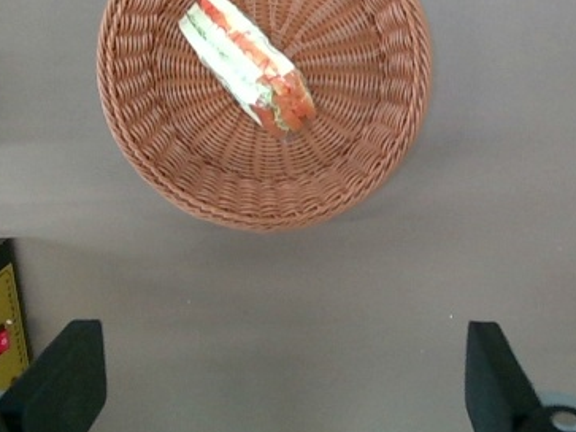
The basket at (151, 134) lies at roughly 571 millimetres from the camera.
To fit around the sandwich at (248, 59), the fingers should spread 50 millimetres.
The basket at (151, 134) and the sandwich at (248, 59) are 145 millimetres apart.
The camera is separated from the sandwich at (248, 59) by 486 millimetres.
